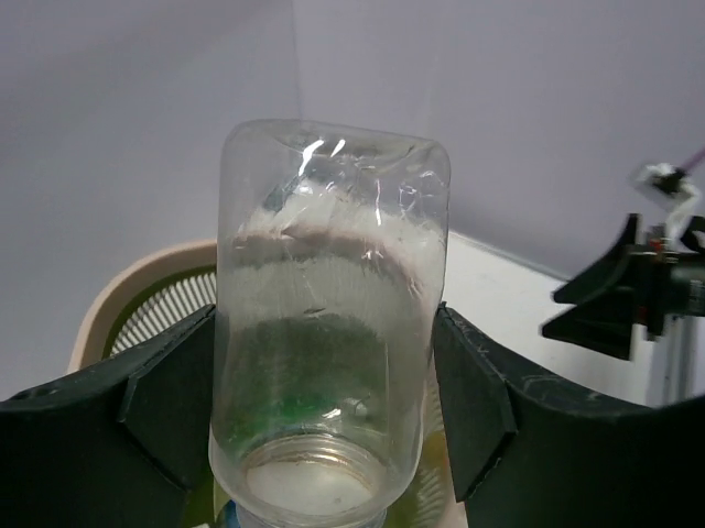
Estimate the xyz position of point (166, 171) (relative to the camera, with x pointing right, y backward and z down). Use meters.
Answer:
(-0.243, -0.589, -0.133)

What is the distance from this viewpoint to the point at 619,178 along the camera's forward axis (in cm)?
61.5

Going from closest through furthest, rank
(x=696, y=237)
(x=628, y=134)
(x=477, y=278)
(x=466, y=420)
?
(x=466, y=420), (x=696, y=237), (x=628, y=134), (x=477, y=278)

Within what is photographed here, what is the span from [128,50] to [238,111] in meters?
0.210

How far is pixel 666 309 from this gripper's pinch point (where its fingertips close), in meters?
0.337

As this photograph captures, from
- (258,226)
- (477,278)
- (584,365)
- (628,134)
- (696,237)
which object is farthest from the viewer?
(477,278)

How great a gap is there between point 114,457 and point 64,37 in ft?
1.573

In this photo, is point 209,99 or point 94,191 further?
point 209,99

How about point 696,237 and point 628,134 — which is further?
point 628,134

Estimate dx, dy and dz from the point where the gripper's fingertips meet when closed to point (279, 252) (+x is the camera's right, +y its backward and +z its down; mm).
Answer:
(-21, -28, -23)

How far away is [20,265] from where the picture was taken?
1.505 feet

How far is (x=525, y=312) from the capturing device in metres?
0.673

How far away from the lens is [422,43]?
62.2cm

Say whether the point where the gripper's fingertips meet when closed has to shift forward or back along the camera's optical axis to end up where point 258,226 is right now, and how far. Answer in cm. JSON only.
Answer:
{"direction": "forward", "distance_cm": 2.7}

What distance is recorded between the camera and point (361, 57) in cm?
68.7

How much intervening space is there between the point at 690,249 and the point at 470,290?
0.351 meters

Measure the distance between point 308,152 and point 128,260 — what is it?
49.8 centimetres

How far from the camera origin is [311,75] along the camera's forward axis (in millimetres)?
759

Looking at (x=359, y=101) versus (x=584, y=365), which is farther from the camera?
(x=359, y=101)

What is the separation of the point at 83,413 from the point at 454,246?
0.731 m

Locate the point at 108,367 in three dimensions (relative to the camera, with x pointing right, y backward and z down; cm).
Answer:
(-5.0, -9.0, 2.1)

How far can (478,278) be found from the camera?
2.342 ft

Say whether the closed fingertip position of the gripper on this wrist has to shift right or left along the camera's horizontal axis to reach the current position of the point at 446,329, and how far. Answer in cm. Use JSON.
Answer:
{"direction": "right", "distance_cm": 3.5}

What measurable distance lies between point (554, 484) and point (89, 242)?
57.6 centimetres

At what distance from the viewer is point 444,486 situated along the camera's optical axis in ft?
0.947

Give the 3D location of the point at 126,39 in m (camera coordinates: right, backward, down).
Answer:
(-0.237, -0.466, -0.250)

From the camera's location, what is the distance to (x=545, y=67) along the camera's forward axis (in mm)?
564
